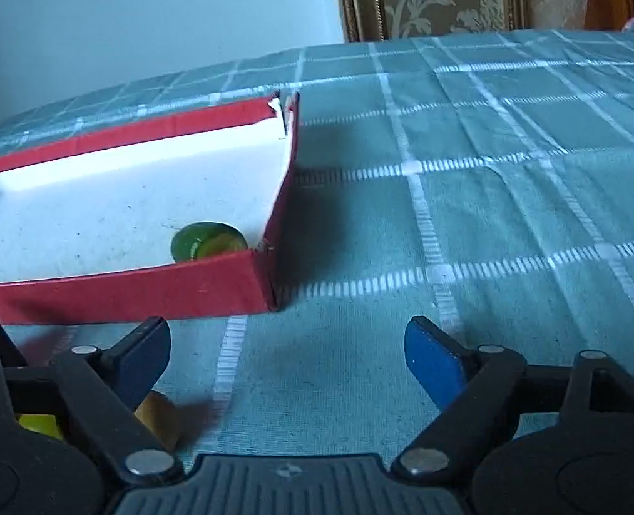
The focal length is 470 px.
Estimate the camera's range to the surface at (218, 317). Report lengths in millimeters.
Somewhere near 211 millimeters.
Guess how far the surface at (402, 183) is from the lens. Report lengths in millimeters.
It's about 281 millimeters away.
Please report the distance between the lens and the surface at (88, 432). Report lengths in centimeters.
Around 6.3 centimeters.
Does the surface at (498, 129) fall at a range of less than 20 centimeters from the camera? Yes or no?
no
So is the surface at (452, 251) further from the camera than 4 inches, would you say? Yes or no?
yes
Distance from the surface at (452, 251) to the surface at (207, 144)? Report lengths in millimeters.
They're about 215 millimeters apart.
